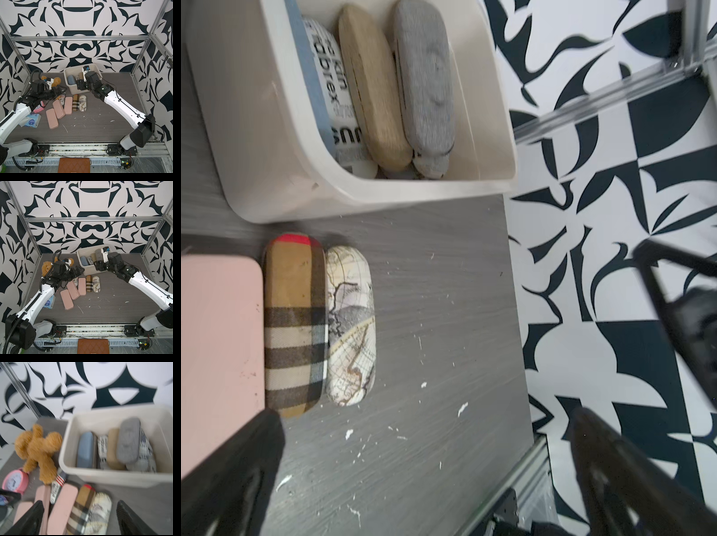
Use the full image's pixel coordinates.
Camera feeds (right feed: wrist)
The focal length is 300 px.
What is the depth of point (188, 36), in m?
0.263
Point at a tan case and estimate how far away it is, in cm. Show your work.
Position in the image: (375, 92)
Edges: (350, 93), (398, 82)
Span in the image = sqrt((398 - 350)^2 + (93 - 82)^2) = 49 px
Real span: about 4.8 cm
Distance from the camera = focal length * real span / span in the image = 300 * 4.8 / 49 = 29.4 cm
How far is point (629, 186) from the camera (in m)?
0.688
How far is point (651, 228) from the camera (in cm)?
65.7
